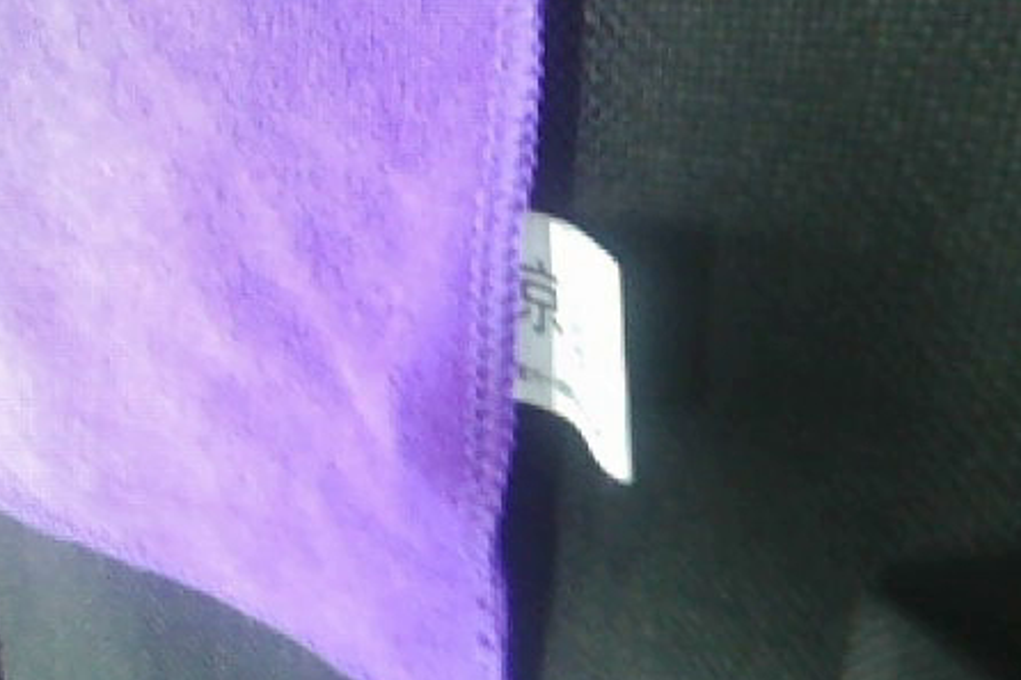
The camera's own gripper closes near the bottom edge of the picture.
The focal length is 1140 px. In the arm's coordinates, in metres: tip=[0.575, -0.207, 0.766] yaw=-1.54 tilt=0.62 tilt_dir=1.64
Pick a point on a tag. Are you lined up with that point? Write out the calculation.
Tag: at (580, 346)
Going straight down, the gripper lands at: (565, 546)
Offset right in the image ≈ 0.001 m
Offset up in the image ≈ 0.028 m
Image right, in the arm's axes = (cos(yaw), sin(yaw)) = (cos(-1.54), sin(-1.54)) = (0.031, -1.000)
Image up, in the arm's axes = (-sin(yaw), cos(yaw)) = (1.000, 0.031)
Move = offset right · image right + offset up · image up = 0.001 · (0.031, -1.000) + 0.028 · (1.000, 0.031) = (0.028, 0.000) m
New position = tip + move = (0.575, -0.207) + (0.028, 0.000) = (0.603, -0.207) m
Length of the move = √(0.028² + 0.000²) = 0.028 m
Lined up (within 0.02 m)? 0.028 ≥ 0.02, so no
